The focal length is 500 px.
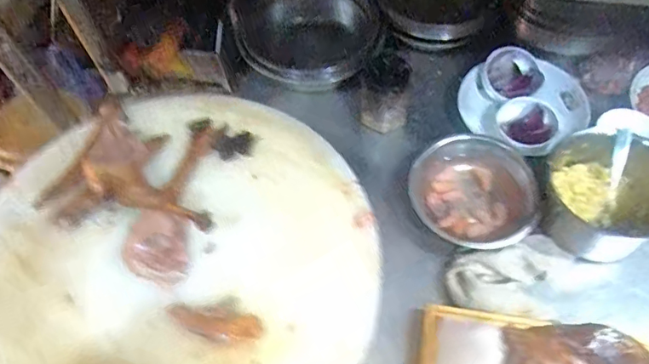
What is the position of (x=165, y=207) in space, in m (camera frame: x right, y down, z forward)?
(-0.166, 0.026, 0.524)

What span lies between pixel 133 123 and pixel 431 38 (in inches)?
17.91

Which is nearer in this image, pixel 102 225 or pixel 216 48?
pixel 102 225

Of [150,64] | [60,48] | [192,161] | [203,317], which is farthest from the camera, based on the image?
[60,48]

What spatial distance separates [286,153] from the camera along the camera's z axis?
1.977ft

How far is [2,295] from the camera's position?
524 mm

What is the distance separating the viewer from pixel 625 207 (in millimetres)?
623

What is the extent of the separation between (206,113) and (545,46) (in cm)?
52.8

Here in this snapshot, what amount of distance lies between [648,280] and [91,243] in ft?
2.168

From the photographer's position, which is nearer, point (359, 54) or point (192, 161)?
point (192, 161)

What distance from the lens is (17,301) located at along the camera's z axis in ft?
1.713

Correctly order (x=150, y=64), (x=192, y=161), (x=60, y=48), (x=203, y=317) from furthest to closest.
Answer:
(x=60, y=48)
(x=150, y=64)
(x=192, y=161)
(x=203, y=317)

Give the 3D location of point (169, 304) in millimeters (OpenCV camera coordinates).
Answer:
(-158, 125, 512)

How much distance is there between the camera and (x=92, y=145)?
1.940 feet

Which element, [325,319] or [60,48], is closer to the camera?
[325,319]

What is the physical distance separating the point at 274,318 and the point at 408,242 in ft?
0.734

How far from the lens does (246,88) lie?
792mm

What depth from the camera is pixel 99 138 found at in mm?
590

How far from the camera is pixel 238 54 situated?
76.1 cm

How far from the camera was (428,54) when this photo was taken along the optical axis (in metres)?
0.789

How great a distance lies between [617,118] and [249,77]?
53.4 centimetres

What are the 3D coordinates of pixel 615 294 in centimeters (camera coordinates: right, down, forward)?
(36.1, 14.0, 62.1)

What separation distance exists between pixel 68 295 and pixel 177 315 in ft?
0.395
